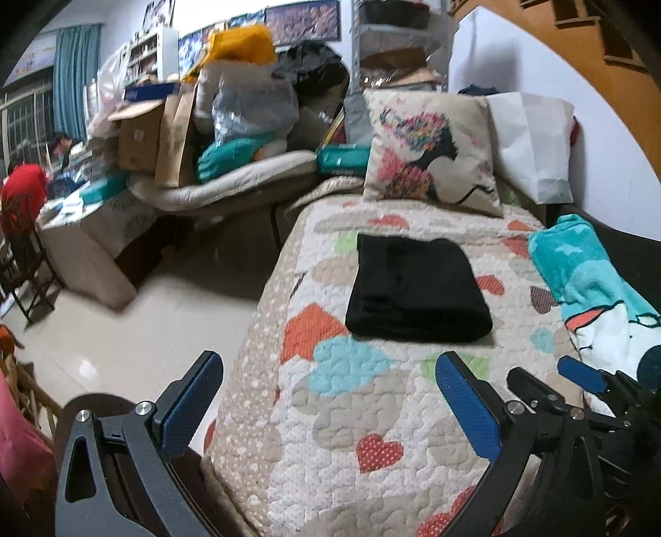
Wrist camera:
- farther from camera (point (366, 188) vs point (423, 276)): point (366, 188)
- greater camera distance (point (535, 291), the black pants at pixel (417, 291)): point (535, 291)
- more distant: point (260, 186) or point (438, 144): point (260, 186)
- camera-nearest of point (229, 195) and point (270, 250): point (229, 195)
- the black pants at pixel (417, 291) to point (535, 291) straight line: 0.28 m
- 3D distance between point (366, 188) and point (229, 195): 0.38 m
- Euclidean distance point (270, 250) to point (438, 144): 0.83 m
